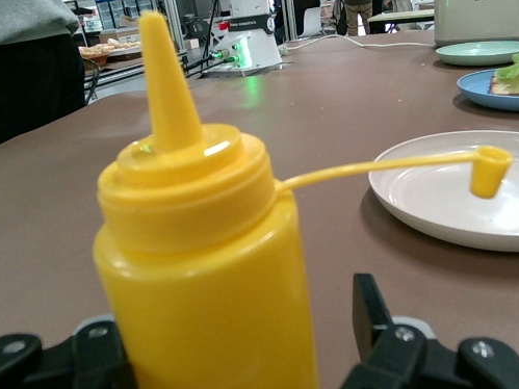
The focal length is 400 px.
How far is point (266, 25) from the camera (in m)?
1.120
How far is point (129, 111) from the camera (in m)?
0.831
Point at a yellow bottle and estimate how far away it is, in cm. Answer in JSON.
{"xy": [199, 257], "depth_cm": 7.9}
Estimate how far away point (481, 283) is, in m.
0.249
